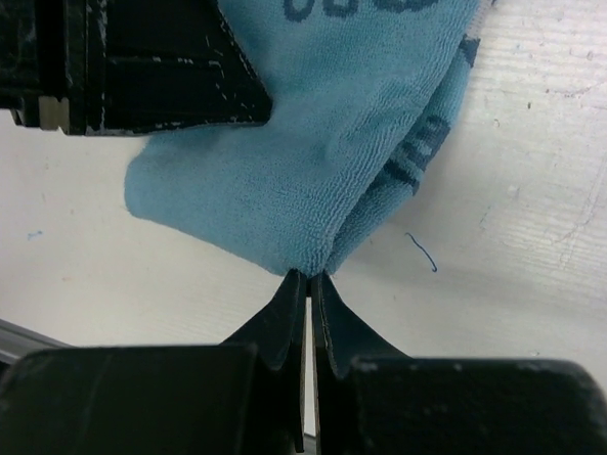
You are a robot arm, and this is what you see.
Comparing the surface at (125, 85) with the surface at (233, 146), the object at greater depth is the surface at (233, 146).
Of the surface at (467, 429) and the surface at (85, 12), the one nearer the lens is the surface at (467, 429).
